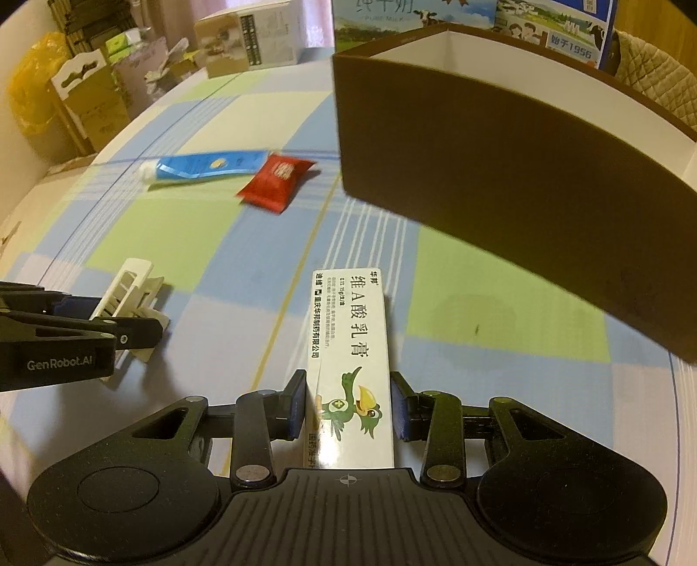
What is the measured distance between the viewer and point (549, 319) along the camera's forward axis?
18.6 cm

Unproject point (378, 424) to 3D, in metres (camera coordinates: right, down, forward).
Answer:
(0.012, 0.047, 0.120)

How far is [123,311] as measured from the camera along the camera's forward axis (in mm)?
172

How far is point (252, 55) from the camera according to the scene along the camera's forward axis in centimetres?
45.1

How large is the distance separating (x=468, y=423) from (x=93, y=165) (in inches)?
22.03

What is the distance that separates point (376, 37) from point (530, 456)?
0.596 meters

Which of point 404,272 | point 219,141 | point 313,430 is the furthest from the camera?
point 219,141

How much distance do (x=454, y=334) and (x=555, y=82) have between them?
324 mm

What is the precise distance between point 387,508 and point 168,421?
0.062 m

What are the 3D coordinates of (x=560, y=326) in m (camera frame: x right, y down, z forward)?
(0.141, 0.016, 0.182)

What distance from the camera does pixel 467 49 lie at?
0.920 feet

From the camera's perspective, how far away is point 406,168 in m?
0.203

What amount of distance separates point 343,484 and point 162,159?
0.348 metres

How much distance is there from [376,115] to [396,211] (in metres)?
0.078

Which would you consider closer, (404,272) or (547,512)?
(547,512)

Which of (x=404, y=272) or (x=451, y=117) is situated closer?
(x=451, y=117)

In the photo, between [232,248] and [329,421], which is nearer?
[329,421]

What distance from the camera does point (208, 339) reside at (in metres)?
0.191

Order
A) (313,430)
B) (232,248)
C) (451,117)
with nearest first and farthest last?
(313,430)
(451,117)
(232,248)

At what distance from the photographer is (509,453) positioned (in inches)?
2.37

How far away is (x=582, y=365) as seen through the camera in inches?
6.54

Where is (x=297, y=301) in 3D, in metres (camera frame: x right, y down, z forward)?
(-0.031, 0.000, 0.204)

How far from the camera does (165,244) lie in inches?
9.51
